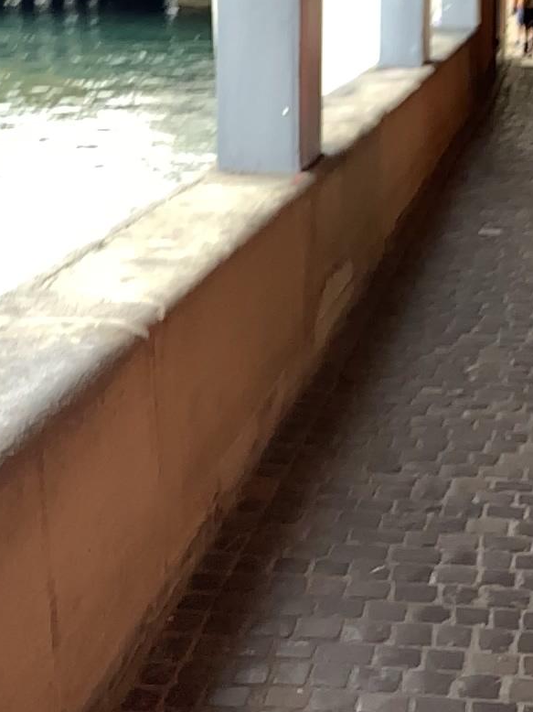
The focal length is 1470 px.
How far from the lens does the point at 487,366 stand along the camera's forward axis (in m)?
4.87

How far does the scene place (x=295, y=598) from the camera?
333 cm

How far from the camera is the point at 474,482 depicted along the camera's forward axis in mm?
3951

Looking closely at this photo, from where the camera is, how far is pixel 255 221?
4155 millimetres

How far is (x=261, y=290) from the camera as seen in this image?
4.23 m

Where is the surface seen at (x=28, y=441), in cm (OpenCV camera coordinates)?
(-39, 14, 247)

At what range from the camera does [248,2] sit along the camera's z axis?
483cm

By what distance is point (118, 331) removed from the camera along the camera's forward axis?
305cm

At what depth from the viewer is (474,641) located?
3.11 meters

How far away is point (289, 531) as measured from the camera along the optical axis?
370 cm
